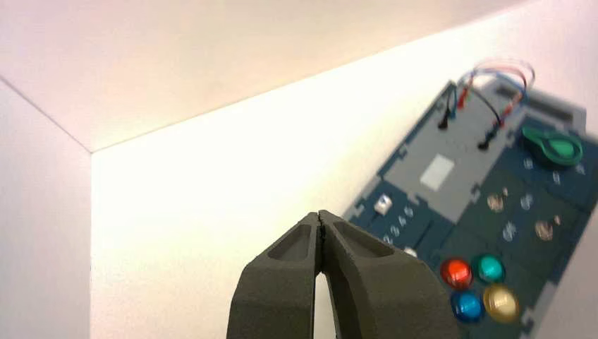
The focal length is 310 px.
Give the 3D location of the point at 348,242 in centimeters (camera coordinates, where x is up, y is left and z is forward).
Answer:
(-2.3, -1.6, 10.0)

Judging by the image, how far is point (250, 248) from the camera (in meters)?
0.450

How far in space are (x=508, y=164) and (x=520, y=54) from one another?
32.7cm

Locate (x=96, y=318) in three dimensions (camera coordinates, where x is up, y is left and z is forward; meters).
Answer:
(-0.209, 0.285, 0.428)

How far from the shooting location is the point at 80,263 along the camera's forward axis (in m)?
0.448

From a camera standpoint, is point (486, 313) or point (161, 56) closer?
point (486, 313)

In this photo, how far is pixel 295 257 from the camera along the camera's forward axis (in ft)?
0.294

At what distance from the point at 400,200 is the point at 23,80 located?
545mm

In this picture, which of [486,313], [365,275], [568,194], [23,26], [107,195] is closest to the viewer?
[365,275]

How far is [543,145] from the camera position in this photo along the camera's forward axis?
0.362m

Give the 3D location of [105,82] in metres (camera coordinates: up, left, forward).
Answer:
(0.139, 0.301, 0.473)

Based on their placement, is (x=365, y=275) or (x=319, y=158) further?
(x=319, y=158)

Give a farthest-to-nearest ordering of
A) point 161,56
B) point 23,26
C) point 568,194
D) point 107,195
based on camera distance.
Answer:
point 107,195
point 161,56
point 23,26
point 568,194

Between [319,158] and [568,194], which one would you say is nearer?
[568,194]

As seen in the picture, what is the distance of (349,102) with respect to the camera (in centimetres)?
56.2

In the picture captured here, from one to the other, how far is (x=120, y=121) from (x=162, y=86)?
10.8 centimetres

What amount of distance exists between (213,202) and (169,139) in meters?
0.170

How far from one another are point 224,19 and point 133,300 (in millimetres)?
433

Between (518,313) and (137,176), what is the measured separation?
1.877 feet

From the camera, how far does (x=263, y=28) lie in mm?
491

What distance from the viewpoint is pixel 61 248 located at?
0.422m

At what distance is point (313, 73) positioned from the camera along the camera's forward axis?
603mm

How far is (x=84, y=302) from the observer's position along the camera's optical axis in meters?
0.429
